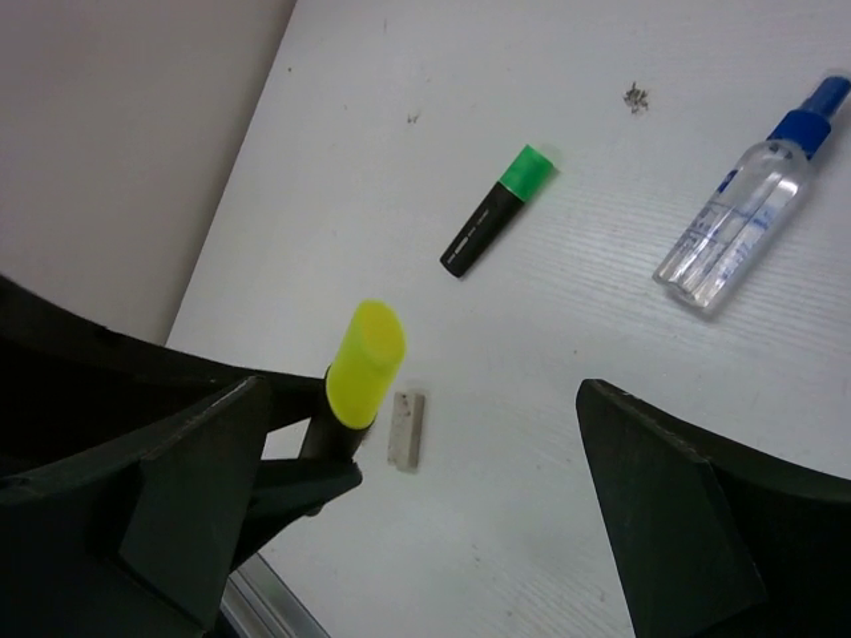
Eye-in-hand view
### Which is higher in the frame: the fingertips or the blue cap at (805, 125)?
The blue cap at (805, 125)

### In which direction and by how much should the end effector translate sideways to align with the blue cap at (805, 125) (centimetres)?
Right: 18.8cm

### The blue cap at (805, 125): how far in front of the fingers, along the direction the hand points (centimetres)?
Approximately 15.8cm

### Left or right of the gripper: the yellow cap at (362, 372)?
Left

